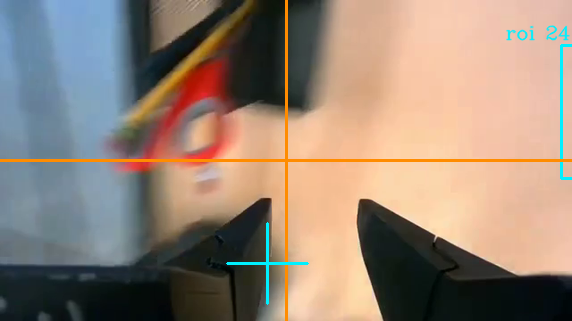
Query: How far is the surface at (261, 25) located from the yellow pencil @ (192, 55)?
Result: ~97 mm
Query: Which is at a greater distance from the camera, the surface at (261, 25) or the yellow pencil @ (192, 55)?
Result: I'd go with the surface at (261, 25).
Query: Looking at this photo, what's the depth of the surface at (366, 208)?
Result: About 97 mm.
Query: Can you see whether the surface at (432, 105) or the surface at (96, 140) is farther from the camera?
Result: the surface at (96, 140)
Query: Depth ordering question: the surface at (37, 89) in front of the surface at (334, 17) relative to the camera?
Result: nope
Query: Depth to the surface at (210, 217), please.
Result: 349 mm from the camera.
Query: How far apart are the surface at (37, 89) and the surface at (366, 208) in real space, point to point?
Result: 484 mm or so.
